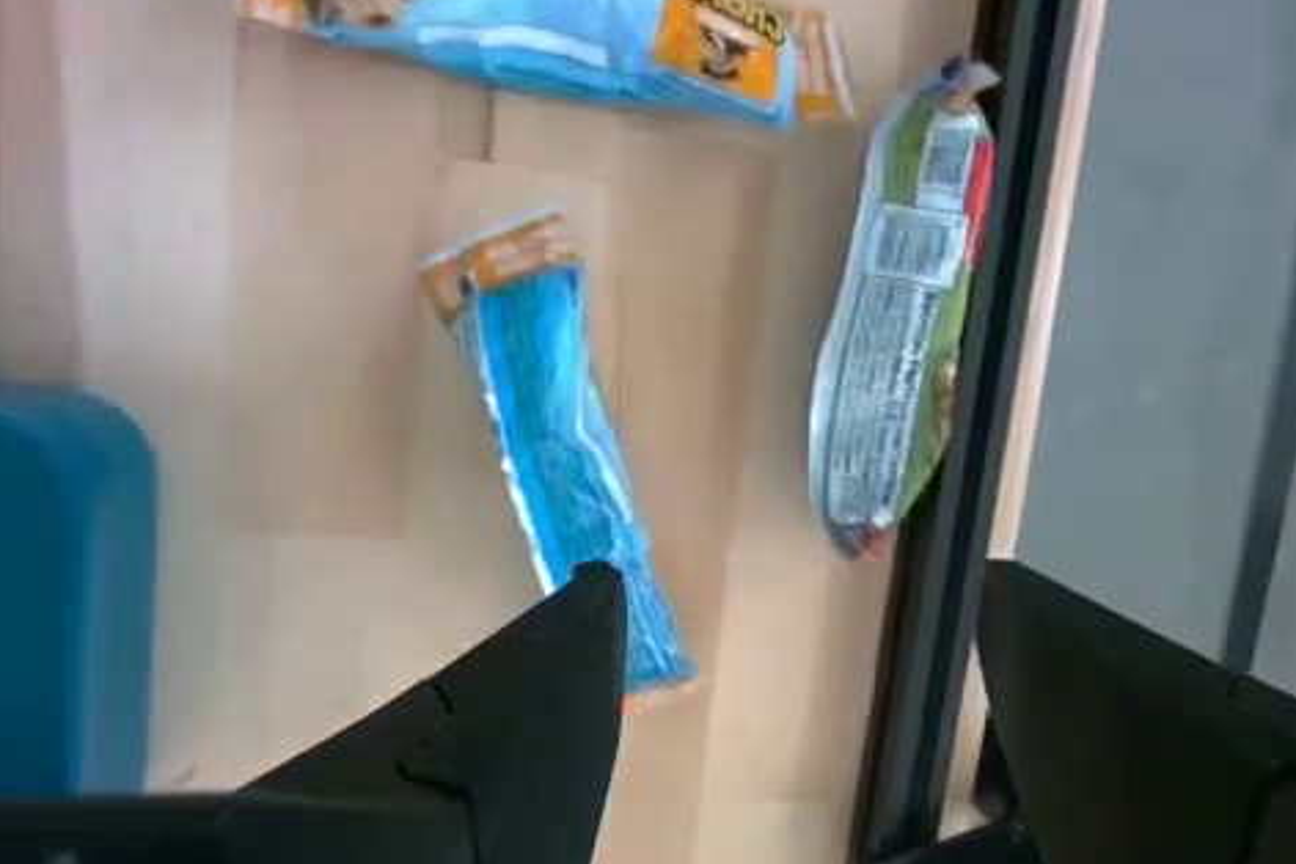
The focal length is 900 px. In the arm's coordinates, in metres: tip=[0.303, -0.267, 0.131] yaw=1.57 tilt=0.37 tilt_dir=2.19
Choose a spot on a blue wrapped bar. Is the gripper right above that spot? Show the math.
Blue wrapped bar: at (559, 438)
Spot straight below the gripper: (627, 461)
Gap right in the image ≈ -0.018 m
Gap up in the image ≈ 0.008 m
Image right, in the arm's axes = (cos(yaw), sin(yaw)) = (cos(1.57), sin(1.57)) = (0.001, 1.000)
Image up, in the arm's axes = (-sin(yaw), cos(yaw)) = (-1.000, 0.001)
Move = gap right · image right + gap up · image up = -0.018 · (0.001, 1.000) + 0.008 · (-1.000, 0.001) = (-0.008, -0.018) m
New position = tip + move = (0.303, -0.267) + (-0.008, -0.018) = (0.295, -0.285) m
Length of the move = √((-0.008)² + (-0.018)²) = 0.01970 m
Lined up (within 0.02 m)? 0.01970 < 0.02, so yes
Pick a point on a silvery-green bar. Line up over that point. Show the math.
Silvery-green bar: at (901, 315)
Spot straight below the gripper: (627, 461)
Gap right in the image ≈ 0.073 m
Gap up in the image ≈ 0.038 m
Image right, in the arm's axes = (cos(yaw), sin(yaw)) = (cos(1.57), sin(1.57)) = (0.001, 1.000)
Image up, in the arm's axes = (-sin(yaw), cos(yaw)) = (-1.000, 0.001)
Move = gap right · image right + gap up · image up = 0.073 · (0.001, 1.000) + 0.038 · (-1.000, 0.001) = (-0.038, 0.073) m
New position = tip + move = (0.303, -0.267) + (-0.038, 0.073) = (0.265, -0.194) m
Length of the move = √((-0.038)² + 0.073²) = 0.082 m
Lined up before the move (within 0.02 m)? 0.082 ≥ 0.02, so no
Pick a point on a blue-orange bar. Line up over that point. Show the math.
Blue-orange bar: at (551, 31)
Spot straight below the gripper: (627, 461)
Gap right in the image ≈ -0.018 m
Gap up in the image ≈ 0.100 m
Image right, in the arm's axes = (cos(yaw), sin(yaw)) = (cos(1.57), sin(1.57)) = (0.001, 1.000)
Image up, in the arm's axes = (-sin(yaw), cos(yaw)) = (-1.000, 0.001)
Move = gap right · image right + gap up · image up = -0.018 · (0.001, 1.000) + 0.100 · (-1.000, 0.001) = (-0.100, -0.018) m
New position = tip + move = (0.303, -0.267) + (-0.100, -0.018) = (0.203, -0.285) m
Length of the move = √((-0.100)² + (-0.018)²) = 0.102 m
Lined up before the move (within 0.02 m)? 0.102 ≥ 0.02, so no
